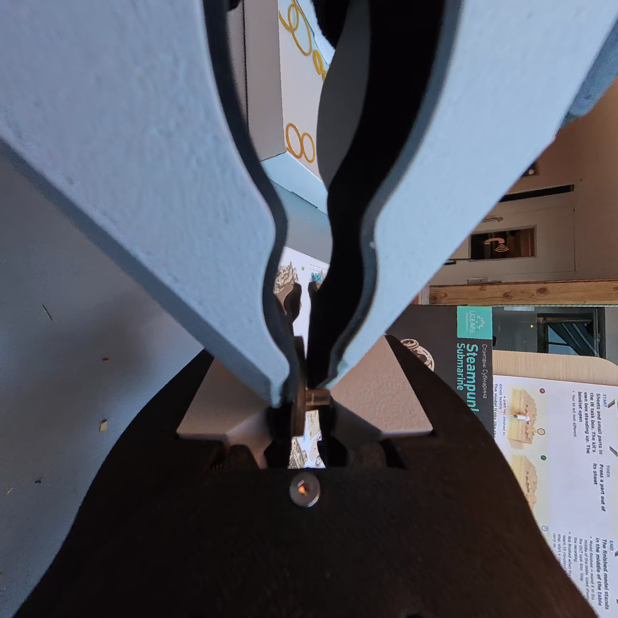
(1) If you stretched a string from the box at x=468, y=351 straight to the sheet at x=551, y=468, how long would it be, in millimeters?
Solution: About 202 mm.
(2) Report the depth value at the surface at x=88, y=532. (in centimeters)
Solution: About 4.8 cm.
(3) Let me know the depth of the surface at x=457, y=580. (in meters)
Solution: About 0.040 m.
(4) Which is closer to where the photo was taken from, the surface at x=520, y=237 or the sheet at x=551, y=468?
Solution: The sheet at x=551, y=468.
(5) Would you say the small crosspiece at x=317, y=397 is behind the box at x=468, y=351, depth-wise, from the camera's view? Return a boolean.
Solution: False
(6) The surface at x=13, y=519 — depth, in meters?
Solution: About 0.089 m.
